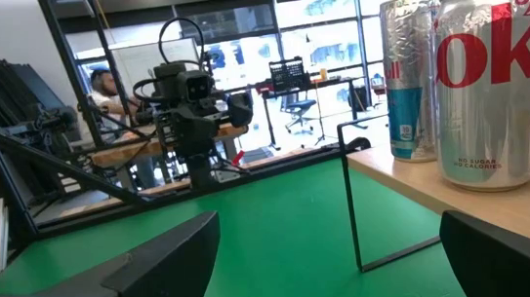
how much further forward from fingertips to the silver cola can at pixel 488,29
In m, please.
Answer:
0.087 metres
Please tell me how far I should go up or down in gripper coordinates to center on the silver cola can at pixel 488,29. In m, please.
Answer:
Up 0.069 metres
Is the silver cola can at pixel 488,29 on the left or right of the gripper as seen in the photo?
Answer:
Right
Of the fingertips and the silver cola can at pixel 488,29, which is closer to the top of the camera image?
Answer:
The silver cola can at pixel 488,29
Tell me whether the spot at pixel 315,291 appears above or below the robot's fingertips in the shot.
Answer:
Below
